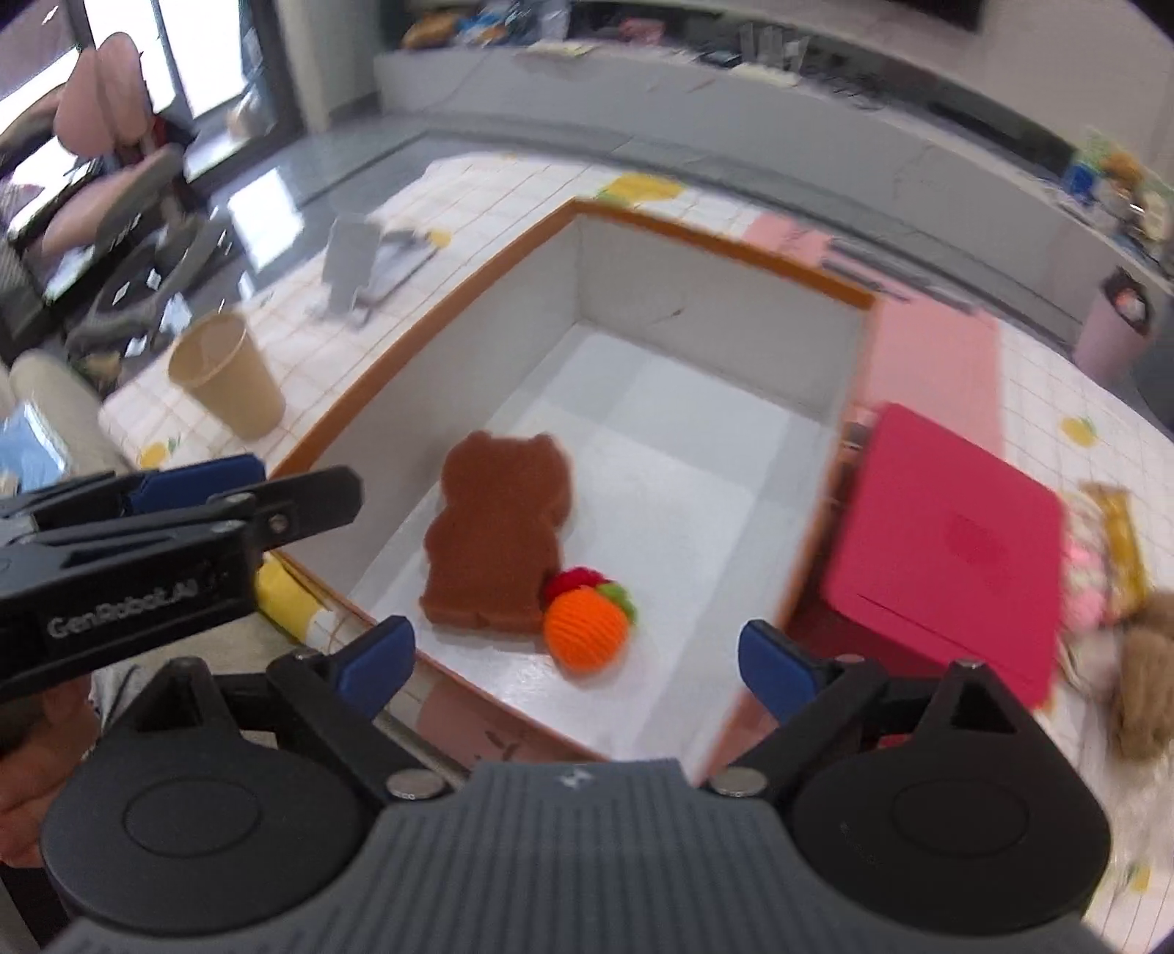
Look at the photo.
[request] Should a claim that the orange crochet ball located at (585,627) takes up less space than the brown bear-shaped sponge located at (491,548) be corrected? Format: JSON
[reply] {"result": "no"}
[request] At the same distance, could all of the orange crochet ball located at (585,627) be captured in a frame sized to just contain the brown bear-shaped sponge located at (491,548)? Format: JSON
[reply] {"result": "yes"}
